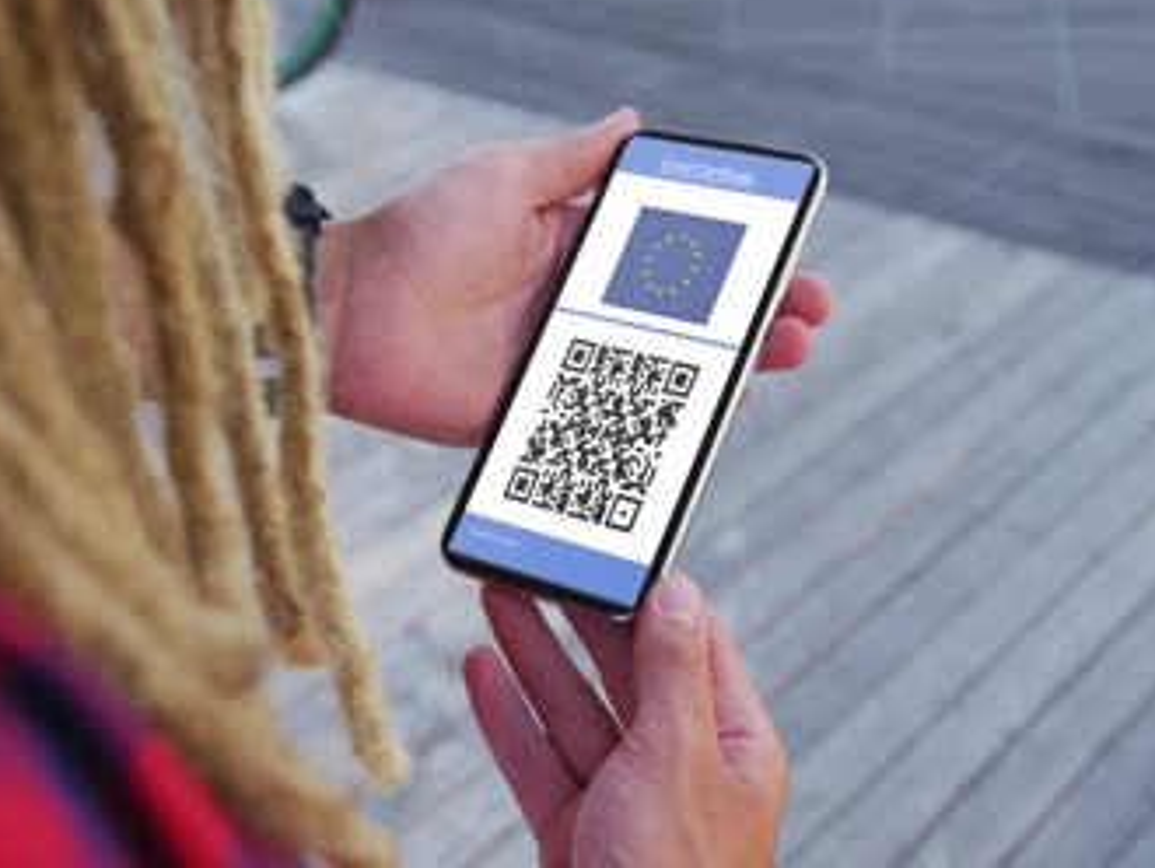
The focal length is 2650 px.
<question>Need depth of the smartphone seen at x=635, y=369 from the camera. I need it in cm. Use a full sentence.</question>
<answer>Seen from the camera, the smartphone seen at x=635, y=369 lies at a depth of 75.3 cm.</answer>
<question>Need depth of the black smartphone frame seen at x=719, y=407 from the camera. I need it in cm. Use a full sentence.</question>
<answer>Seen from the camera, the black smartphone frame seen at x=719, y=407 lies at a depth of 73.8 cm.</answer>
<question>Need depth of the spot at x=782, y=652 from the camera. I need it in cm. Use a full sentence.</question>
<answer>Seen from the camera, the spot at x=782, y=652 lies at a depth of 108.8 cm.</answer>
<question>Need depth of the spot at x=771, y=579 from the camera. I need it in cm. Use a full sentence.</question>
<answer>Seen from the camera, the spot at x=771, y=579 lies at a depth of 112.8 cm.</answer>
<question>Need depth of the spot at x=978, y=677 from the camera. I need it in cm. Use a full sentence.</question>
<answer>Seen from the camera, the spot at x=978, y=677 lies at a depth of 106.8 cm.</answer>
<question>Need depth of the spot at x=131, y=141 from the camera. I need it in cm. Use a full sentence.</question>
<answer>Seen from the camera, the spot at x=131, y=141 lies at a depth of 48.0 cm.</answer>
